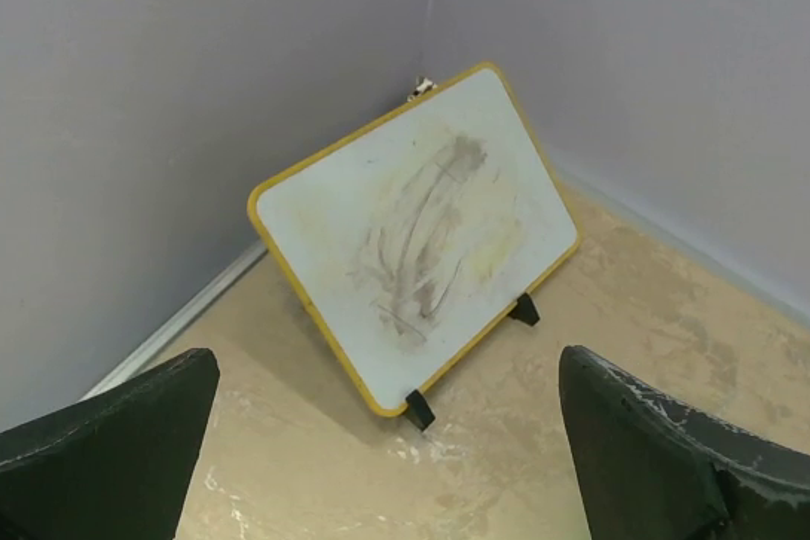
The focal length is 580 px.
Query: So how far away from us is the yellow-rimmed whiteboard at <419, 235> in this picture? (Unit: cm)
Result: From the viewpoint of this photo, the yellow-rimmed whiteboard at <419, 235> is 50.2 cm away.
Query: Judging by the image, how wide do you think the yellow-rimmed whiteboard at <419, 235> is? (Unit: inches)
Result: The yellow-rimmed whiteboard at <419, 235> has a width of 8.3 in.
